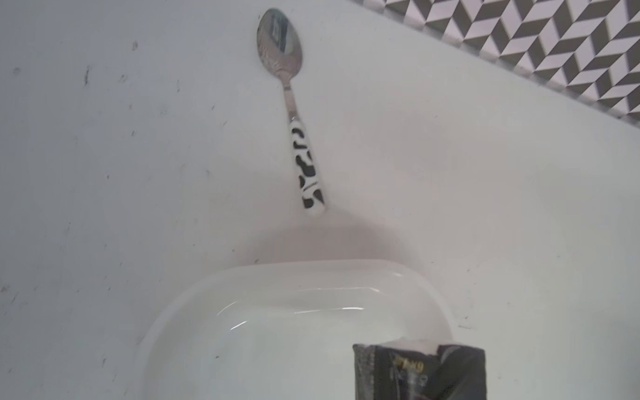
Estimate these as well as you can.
depth to the black-and-white handle seen at x=305, y=165: 27.0 centimetres.
depth to the spot at pixel x=394, y=132: 30.7 centimetres.
depth to the spot at pixel x=37, y=146: 25.0 centimetres.
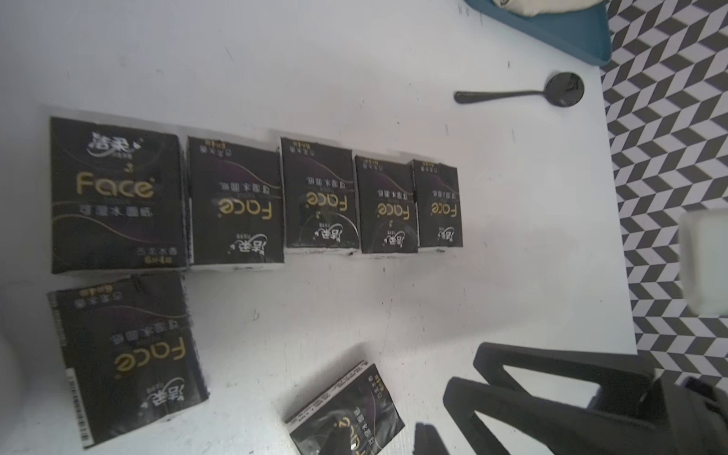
depth to the loose packet seen at x=347, y=412: 18.0 centimetres.
depth to the spot at pixel x=359, y=414: 18.3 centimetres.
depth to the spot at pixel x=283, y=38: 22.3 centimetres.
